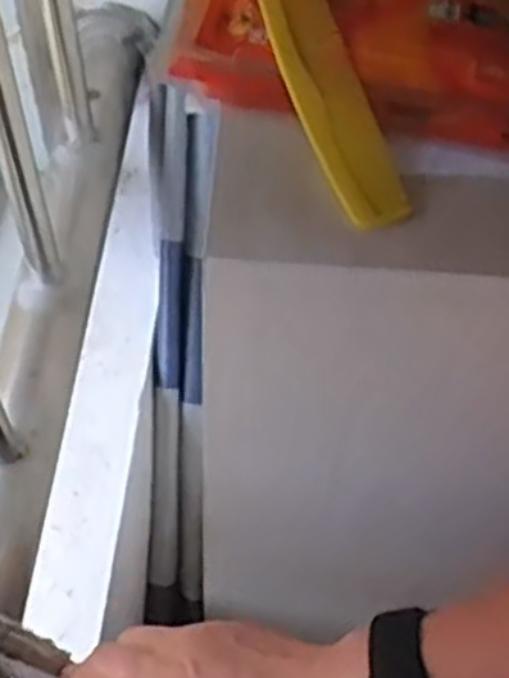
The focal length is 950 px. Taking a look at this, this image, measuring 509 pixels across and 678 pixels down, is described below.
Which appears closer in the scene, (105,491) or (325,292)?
(325,292)

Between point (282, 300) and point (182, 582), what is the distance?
0.445 metres

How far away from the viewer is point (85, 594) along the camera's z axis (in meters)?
0.613

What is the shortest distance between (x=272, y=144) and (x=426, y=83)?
0.066 m

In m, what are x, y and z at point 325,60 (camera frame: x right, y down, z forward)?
(0.027, -0.109, 0.391)

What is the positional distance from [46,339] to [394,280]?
0.892 feet

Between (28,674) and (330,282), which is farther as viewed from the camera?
(28,674)

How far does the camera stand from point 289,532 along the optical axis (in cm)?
55.4

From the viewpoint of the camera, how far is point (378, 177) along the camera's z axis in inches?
14.55

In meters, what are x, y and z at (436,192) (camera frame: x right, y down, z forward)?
(0.069, -0.055, 0.376)

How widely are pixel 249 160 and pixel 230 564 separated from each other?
0.311 meters

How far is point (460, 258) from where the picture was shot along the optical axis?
1.174 ft

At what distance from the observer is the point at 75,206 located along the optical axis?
2.044 feet

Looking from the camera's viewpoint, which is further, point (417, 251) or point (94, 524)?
point (94, 524)

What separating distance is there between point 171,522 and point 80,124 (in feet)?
1.002

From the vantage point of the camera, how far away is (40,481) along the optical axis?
51.7 centimetres

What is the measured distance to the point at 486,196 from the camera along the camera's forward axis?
1.239 feet

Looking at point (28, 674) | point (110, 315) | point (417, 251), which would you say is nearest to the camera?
point (417, 251)

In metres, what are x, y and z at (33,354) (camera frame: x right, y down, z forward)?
(-0.130, 0.009, 0.557)

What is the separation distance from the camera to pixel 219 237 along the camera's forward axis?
0.360m

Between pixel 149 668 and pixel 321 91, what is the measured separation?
263 mm

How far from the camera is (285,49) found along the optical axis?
39.0 centimetres

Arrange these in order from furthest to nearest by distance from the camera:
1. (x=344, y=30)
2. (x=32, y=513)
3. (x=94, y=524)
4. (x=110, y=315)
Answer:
(x=110, y=315), (x=94, y=524), (x=32, y=513), (x=344, y=30)
